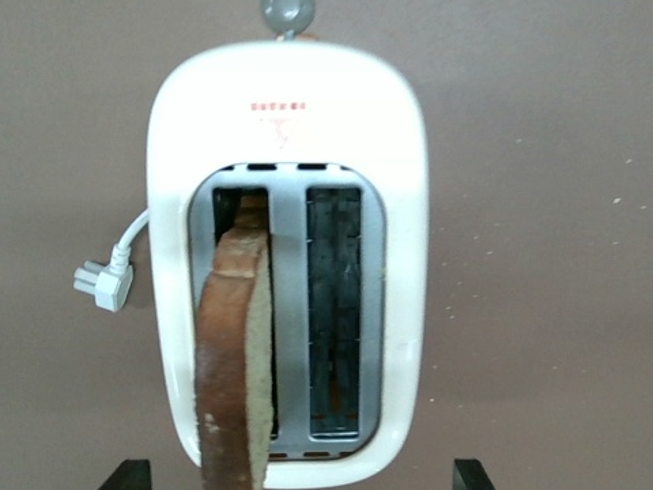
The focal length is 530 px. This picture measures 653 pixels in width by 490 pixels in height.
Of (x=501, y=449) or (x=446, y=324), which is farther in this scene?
(x=501, y=449)

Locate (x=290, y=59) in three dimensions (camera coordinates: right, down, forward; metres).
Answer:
(-0.015, -0.076, 0.222)

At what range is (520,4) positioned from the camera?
36.6 centimetres

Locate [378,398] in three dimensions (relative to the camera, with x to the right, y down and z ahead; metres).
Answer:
(0.026, 0.076, 0.256)

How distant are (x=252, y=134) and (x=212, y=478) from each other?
13.7 cm

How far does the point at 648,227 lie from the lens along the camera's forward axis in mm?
403

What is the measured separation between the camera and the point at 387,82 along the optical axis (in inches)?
8.86

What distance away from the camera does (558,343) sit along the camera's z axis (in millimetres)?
425

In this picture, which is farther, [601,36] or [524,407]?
[524,407]

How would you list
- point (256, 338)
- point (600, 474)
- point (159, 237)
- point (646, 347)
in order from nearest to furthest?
point (256, 338), point (159, 237), point (646, 347), point (600, 474)

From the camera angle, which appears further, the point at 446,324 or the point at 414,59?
the point at 446,324

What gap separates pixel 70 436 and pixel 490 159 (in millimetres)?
409

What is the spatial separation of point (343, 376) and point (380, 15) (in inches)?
9.75

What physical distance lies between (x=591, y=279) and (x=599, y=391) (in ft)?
0.333

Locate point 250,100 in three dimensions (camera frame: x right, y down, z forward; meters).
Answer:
(-0.031, -0.060, 0.221)

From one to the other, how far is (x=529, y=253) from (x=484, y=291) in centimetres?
4.5

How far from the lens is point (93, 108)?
1.242ft

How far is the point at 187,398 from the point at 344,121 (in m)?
0.150

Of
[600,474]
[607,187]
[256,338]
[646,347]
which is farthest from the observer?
[600,474]

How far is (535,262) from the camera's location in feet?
1.340

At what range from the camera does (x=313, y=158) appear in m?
0.229

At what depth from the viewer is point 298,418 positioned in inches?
10.36

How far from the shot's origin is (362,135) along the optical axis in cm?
22.6
